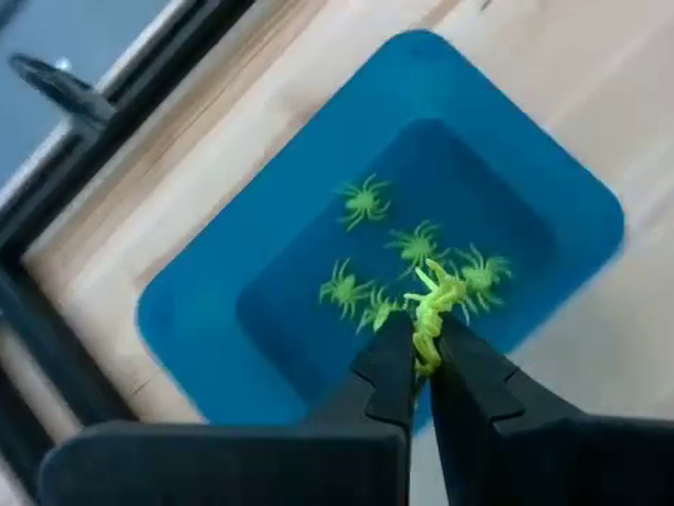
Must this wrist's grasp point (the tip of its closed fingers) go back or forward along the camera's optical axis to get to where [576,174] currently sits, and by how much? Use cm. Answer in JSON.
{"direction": "forward", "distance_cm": 6.4}

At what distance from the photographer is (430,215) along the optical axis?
0.245m

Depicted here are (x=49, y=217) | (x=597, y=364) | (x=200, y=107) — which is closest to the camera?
(x=597, y=364)

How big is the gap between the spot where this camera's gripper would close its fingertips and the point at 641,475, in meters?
0.075

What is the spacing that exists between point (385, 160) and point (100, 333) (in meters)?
0.210

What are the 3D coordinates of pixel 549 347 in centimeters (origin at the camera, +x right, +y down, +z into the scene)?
(11.0, 4.9, 22.5)

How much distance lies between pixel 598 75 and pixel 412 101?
10.0cm

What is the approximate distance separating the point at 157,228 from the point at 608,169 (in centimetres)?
26.3

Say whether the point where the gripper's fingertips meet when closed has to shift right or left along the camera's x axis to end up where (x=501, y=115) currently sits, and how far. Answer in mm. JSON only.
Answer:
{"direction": "right", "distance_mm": 51}

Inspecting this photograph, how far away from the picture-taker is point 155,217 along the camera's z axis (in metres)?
0.296

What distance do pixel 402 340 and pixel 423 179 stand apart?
6.91 inches

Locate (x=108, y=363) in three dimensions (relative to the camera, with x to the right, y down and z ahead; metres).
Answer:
(-0.143, 0.070, 0.299)

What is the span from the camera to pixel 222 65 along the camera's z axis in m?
0.290

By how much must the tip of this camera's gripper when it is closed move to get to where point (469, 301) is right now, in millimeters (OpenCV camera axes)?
(49, 5, 125)

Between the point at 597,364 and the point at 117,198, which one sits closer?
the point at 597,364

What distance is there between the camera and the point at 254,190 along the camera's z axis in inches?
8.13

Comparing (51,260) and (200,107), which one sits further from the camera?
(51,260)

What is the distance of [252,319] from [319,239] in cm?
6.2

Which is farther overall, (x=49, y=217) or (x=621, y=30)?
(x=49, y=217)

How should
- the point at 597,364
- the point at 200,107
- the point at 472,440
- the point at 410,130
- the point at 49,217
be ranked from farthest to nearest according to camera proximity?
1. the point at 49,217
2. the point at 200,107
3. the point at 410,130
4. the point at 597,364
5. the point at 472,440

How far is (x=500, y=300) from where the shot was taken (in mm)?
232

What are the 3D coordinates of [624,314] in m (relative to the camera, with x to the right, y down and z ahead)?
(0.145, 0.031, 0.216)

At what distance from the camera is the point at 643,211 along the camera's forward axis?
0.217 metres

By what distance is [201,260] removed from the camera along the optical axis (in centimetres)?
22.3

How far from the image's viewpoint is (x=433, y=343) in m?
0.088

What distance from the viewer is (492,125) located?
0.209 metres

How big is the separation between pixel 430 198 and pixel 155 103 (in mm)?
184
